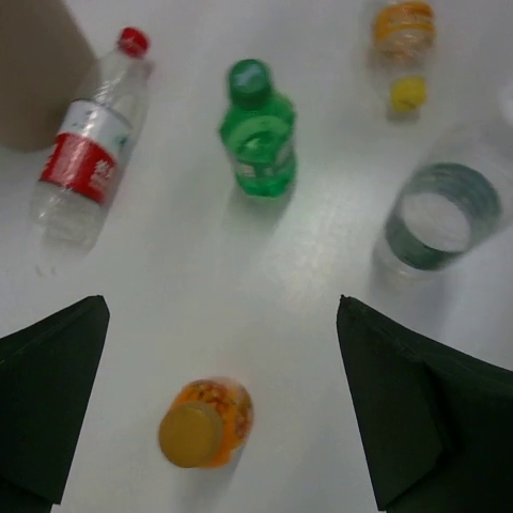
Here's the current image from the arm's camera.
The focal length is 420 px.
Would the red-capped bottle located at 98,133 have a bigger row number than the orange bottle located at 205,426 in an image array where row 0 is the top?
No

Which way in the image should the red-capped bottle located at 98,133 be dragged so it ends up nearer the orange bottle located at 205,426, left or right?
Right

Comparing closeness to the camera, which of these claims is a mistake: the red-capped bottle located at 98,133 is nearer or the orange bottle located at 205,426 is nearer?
The red-capped bottle is nearer

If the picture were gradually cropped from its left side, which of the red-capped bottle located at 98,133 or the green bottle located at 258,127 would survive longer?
The green bottle

